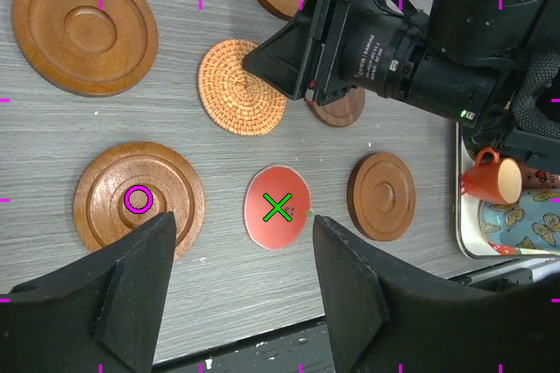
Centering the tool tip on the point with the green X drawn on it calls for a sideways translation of 33 millimetres to the right.
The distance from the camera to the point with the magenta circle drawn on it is 305 millimetres.
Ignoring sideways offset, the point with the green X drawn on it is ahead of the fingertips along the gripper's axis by 133 millimetres.
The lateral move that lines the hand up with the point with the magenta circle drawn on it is 90 millimetres to the left.
